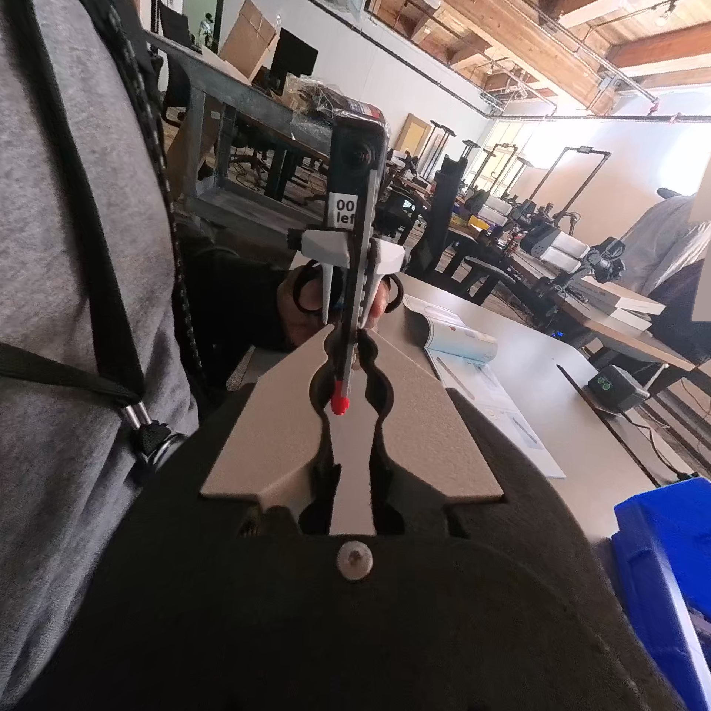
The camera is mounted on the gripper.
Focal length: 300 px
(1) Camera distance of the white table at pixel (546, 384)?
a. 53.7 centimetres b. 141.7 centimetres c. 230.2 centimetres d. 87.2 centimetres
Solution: a
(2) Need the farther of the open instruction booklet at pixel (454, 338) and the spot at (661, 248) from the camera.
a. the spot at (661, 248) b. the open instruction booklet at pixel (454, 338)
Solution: a
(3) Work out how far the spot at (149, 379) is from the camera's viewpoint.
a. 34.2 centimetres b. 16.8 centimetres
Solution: b
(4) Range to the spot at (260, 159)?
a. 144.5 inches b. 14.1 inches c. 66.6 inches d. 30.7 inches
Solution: a
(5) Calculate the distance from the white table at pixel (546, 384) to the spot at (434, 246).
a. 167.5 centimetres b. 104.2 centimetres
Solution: b
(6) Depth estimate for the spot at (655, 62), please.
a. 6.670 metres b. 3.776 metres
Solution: b
